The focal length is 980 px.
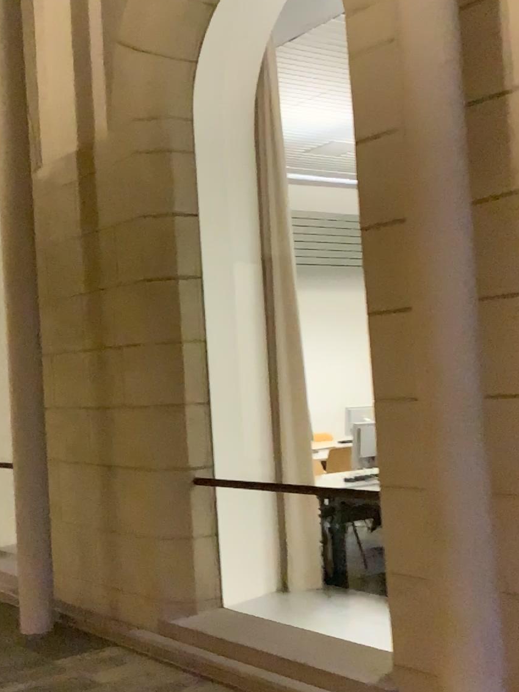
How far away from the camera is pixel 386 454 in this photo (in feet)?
14.2

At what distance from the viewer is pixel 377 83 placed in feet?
14.1

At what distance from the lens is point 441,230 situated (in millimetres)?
3310

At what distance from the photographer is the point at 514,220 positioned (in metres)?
3.78

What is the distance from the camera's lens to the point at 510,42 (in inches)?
149

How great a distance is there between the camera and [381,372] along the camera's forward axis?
4289 mm

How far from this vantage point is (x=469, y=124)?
3897 mm
